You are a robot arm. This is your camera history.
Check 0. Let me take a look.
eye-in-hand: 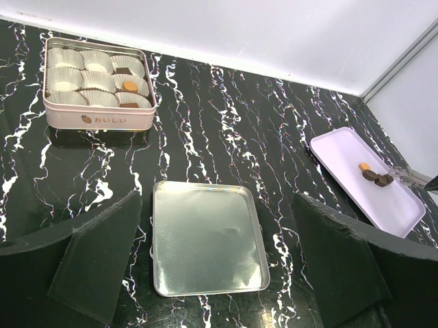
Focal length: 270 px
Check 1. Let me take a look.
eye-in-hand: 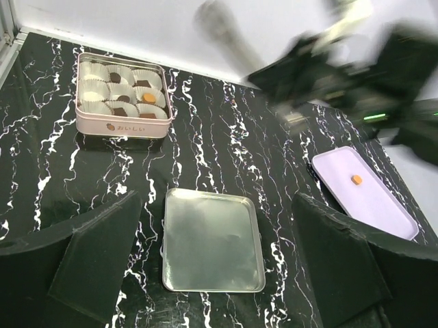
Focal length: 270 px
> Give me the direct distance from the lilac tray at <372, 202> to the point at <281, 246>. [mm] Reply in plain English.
Between the lilac tray at <372, 202> and the point at <281, 246>, the distance is 363 millimetres.
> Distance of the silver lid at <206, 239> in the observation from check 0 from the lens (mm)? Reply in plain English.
The silver lid at <206, 239> in the observation from check 0 lies at roughly 434 millimetres from the camera.
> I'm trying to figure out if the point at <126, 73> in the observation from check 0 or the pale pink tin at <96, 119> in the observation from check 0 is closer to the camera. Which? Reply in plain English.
In the depth comparison of the point at <126, 73> in the observation from check 0 and the pale pink tin at <96, 119> in the observation from check 0, the closer one is the pale pink tin at <96, 119> in the observation from check 0.
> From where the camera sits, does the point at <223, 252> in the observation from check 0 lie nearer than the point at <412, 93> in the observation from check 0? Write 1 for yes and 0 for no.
1
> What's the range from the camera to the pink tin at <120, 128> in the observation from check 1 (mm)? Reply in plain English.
The depth of the pink tin at <120, 128> in the observation from check 1 is 526 millimetres.
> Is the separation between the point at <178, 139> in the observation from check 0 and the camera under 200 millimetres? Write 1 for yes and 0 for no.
0
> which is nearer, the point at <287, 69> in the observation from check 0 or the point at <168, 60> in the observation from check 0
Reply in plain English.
Comparing how far the point at <287, 69> in the observation from check 0 and the point at <168, 60> in the observation from check 0 are from the camera, the nearer is the point at <168, 60> in the observation from check 0.
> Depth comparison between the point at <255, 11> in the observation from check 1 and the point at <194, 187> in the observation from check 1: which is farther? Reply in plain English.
Of the two, the point at <255, 11> in the observation from check 1 and the point at <194, 187> in the observation from check 1, the farther is the point at <255, 11> in the observation from check 1.
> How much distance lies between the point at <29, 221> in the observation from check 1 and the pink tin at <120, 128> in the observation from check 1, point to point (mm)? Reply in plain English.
Between the point at <29, 221> in the observation from check 1 and the pink tin at <120, 128> in the observation from check 1, the distance is 223 millimetres.
